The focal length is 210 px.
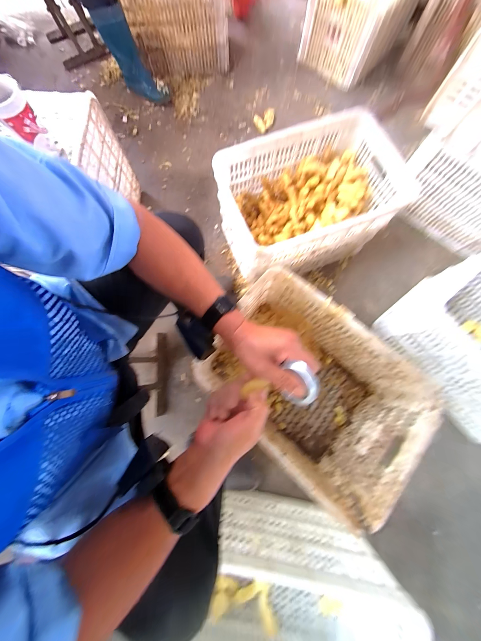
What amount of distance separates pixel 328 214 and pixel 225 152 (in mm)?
391

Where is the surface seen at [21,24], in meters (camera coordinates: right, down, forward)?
(-1.129, -1.526, 1.097)

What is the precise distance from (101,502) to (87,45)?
6.684 ft

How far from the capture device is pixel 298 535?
52.0cm

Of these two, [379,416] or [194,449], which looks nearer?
[194,449]

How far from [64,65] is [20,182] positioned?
1.743 metres

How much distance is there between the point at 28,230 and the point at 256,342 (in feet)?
0.822

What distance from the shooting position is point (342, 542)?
1.742 ft

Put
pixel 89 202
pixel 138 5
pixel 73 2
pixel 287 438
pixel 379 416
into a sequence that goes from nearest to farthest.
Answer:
pixel 89 202
pixel 379 416
pixel 287 438
pixel 138 5
pixel 73 2

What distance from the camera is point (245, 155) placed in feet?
2.153

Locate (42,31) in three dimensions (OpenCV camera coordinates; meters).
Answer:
(-1.027, -1.497, 1.100)

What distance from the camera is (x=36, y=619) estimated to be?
0.185 meters

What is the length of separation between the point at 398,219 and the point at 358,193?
0.374 m

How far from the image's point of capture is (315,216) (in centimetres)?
76.8

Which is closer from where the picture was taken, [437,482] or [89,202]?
[89,202]

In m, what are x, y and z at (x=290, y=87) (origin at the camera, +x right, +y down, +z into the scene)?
(0.249, -1.168, 1.064)

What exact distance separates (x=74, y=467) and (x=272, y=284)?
55.3cm

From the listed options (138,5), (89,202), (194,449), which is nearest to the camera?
(89,202)

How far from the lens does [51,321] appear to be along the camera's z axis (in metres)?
0.222

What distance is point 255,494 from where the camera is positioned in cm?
69.4

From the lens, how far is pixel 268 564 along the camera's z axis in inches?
16.61

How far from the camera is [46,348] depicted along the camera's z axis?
0.207m

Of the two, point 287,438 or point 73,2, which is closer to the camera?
point 287,438
